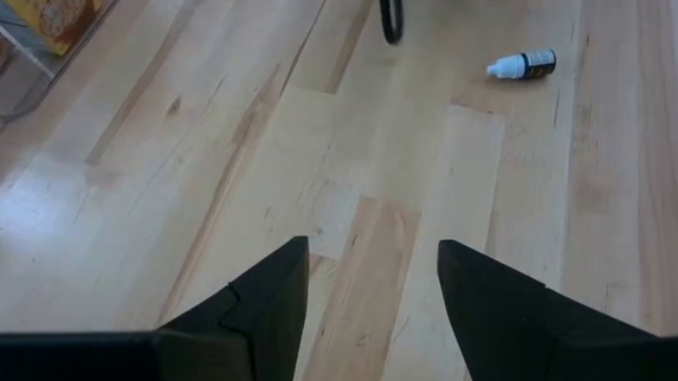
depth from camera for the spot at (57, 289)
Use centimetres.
25.7 centimetres
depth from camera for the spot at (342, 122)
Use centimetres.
29.5 centimetres
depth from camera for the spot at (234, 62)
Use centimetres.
33.3 centimetres
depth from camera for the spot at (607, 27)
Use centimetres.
31.2 centimetres
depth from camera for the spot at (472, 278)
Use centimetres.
8.4 centimetres
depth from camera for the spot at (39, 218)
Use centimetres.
28.2 centimetres
